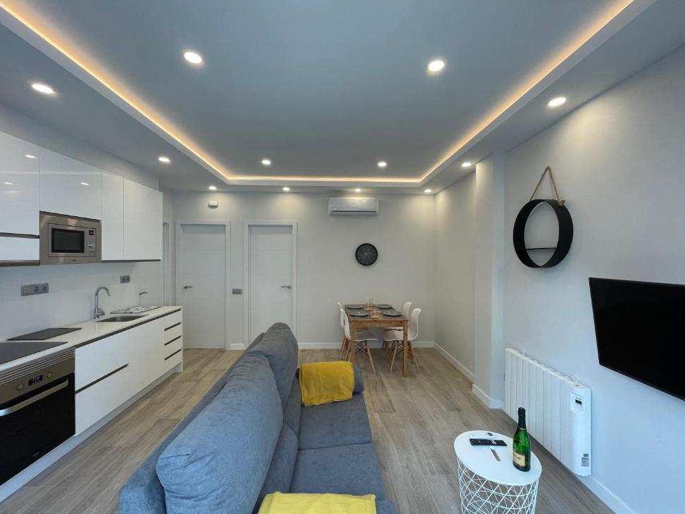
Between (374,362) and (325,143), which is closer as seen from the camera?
(325,143)

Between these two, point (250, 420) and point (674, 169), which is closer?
point (250, 420)

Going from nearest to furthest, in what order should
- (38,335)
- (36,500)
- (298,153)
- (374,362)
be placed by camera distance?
(36,500), (38,335), (298,153), (374,362)

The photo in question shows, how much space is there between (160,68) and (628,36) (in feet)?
8.75

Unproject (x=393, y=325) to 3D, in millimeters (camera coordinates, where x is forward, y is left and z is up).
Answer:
(3695, -692, -918)

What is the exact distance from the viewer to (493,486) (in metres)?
1.87

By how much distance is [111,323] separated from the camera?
2732 millimetres

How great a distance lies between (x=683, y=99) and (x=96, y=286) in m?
4.79

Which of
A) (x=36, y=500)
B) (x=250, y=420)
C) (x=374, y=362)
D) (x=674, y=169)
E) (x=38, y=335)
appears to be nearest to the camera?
(x=250, y=420)

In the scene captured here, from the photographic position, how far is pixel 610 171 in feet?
5.87

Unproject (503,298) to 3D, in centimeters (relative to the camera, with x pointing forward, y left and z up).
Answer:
(284, -167, -43)

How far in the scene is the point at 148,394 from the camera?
3163 millimetres

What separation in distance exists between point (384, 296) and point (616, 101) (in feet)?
11.9

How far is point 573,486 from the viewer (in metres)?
1.89

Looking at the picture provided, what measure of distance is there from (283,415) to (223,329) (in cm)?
345

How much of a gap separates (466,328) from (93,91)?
4.36 metres

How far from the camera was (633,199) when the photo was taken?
1.65 meters

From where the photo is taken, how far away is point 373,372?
12.5ft

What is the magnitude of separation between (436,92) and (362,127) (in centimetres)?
75

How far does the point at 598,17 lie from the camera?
146 centimetres

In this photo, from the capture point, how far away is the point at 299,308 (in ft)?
15.6

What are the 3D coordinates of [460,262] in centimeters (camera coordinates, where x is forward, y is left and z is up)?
(392, -168, -8)

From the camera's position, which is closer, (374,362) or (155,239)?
(155,239)
